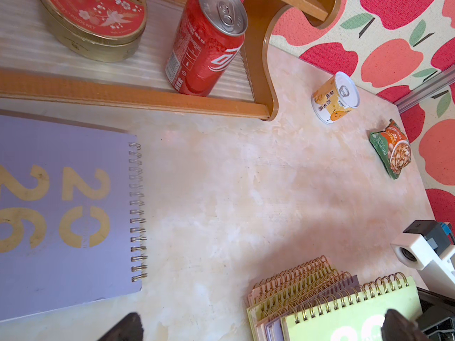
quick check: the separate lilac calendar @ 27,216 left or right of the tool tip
Left.
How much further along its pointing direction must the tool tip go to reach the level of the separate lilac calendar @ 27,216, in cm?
9.4 cm.
